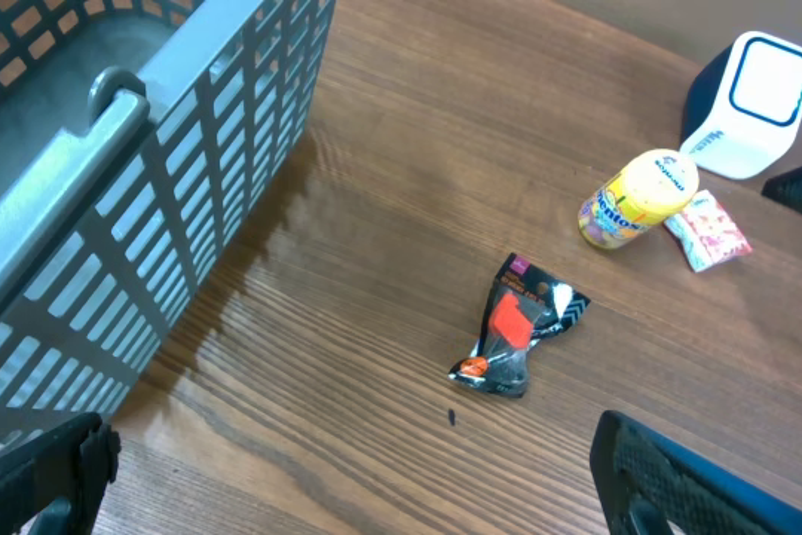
<question>Is the can at <646, 193> at a distance of less than 74 centimeters from the tips of the gripper fingers?</question>
<answer>yes</answer>
